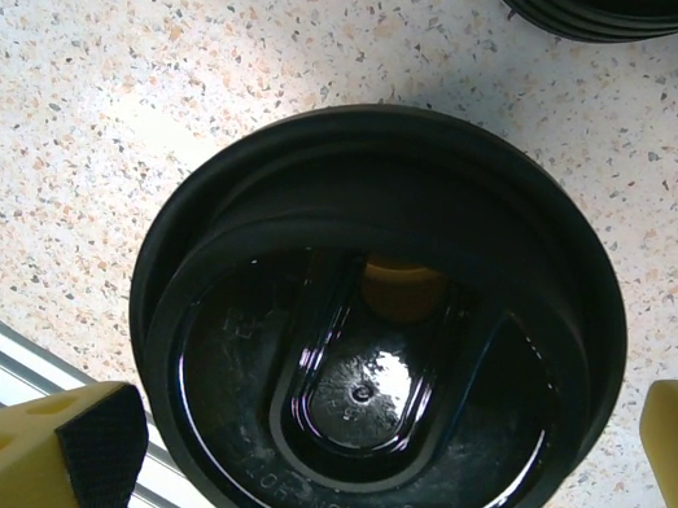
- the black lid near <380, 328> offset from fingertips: left by 0.2 centimetres, then up by 2.3 centimetres, then back by 0.6 centimetres
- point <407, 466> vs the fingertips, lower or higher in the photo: lower
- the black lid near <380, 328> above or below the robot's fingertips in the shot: above
